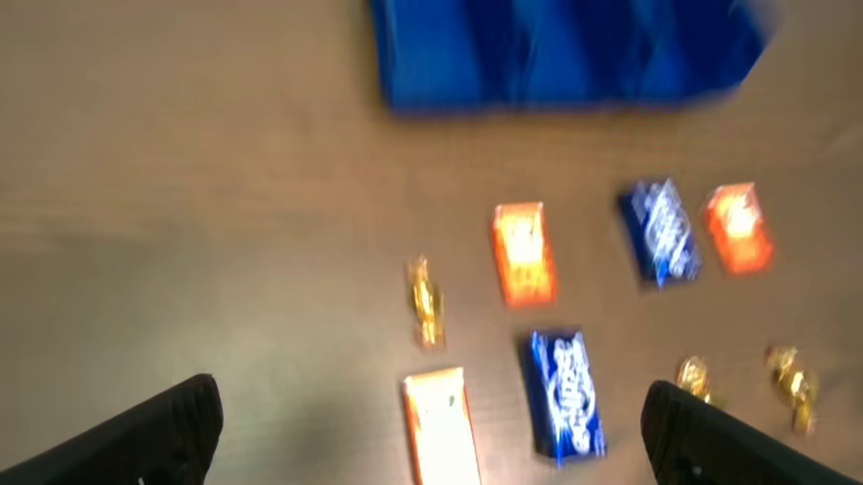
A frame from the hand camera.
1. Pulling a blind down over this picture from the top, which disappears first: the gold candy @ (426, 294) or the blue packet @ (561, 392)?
the gold candy
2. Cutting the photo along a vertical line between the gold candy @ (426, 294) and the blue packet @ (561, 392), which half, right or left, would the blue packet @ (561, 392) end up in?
right
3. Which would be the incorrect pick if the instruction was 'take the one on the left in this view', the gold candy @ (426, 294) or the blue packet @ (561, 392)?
the blue packet
